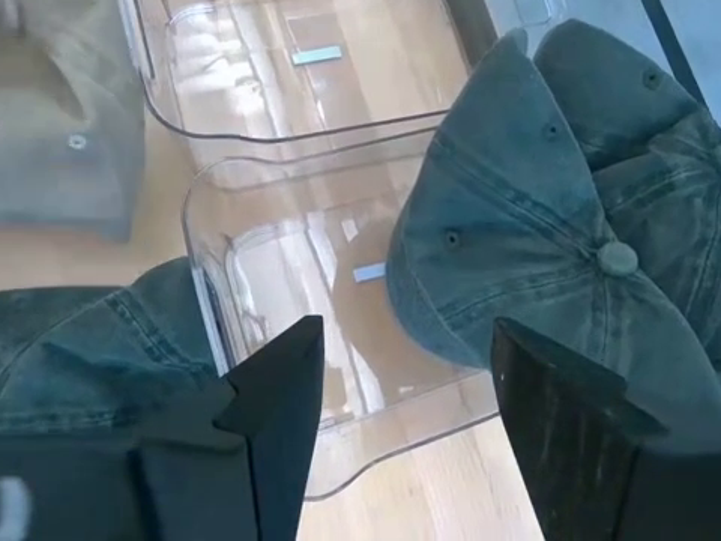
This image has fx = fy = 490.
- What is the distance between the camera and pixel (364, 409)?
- 337 millimetres
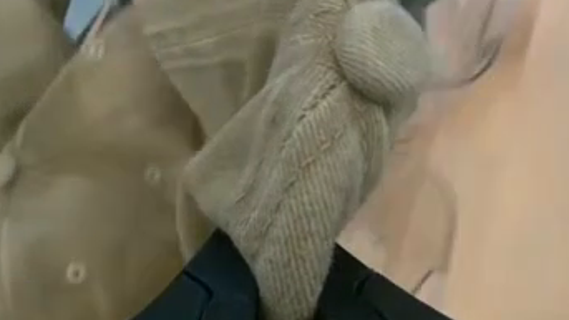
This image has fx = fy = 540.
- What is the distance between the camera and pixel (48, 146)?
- 253 millimetres
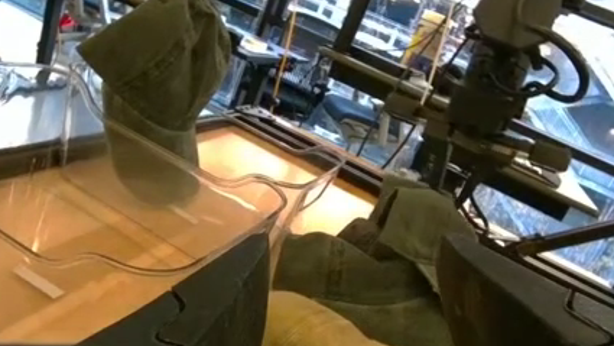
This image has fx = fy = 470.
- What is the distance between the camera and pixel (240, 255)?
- 94 millimetres
